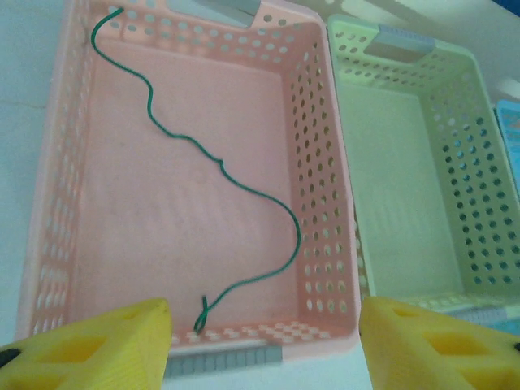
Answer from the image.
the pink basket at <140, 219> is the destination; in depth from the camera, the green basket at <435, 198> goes closer
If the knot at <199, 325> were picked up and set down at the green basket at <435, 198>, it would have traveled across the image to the right.
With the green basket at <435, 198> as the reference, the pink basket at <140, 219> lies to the left in the picture.
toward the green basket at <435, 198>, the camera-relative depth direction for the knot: farther
